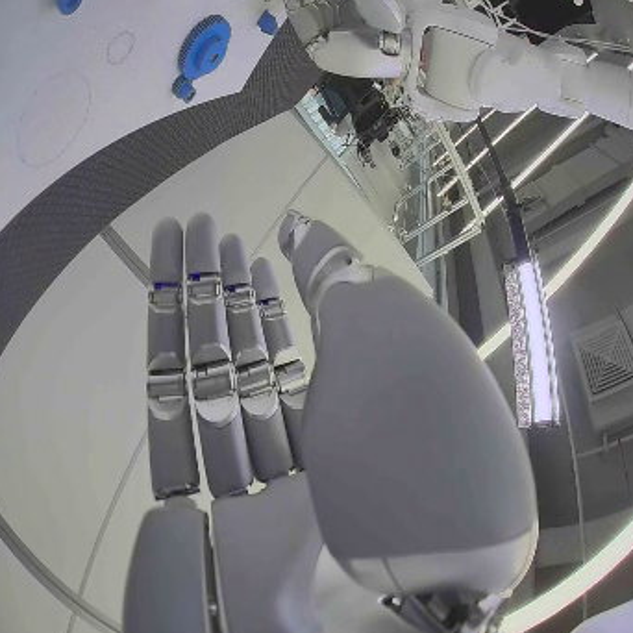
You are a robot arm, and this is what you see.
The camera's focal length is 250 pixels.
The spot at pixel <254, 169> lies at roughly 1.218 m from the camera.
The real-world distance between the spot at pixel <350, 224> and the spot at pixel <132, 454> is approximately 1.475 m.
Between the spot at pixel <154, 102> and the spot at pixel <132, 454>, the greater distance from the camera belongs to the spot at pixel <132, 454>.
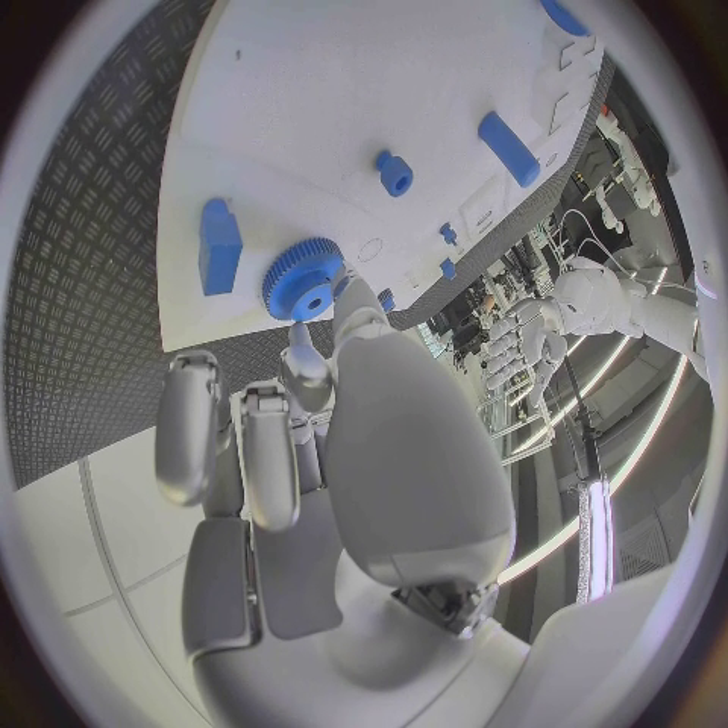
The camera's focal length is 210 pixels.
The spot at pixel <231, 190> lies at roughly 0.060 m from the camera.
The real-world distance between the spot at pixel <184, 293> and the spot at pixel <234, 156> is approximately 0.063 m.
Between the spot at pixel <528, 275> and the spot at pixel <184, 293>, the greater distance from the camera belongs to the spot at pixel <528, 275>.
